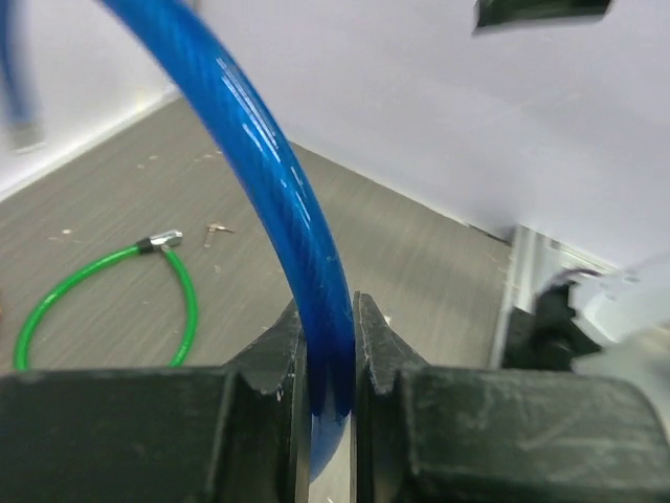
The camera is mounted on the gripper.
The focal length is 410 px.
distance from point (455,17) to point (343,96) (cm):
23
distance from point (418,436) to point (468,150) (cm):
75
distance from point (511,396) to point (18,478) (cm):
4
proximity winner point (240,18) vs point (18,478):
point (18,478)
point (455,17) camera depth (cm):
60
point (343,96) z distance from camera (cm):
75
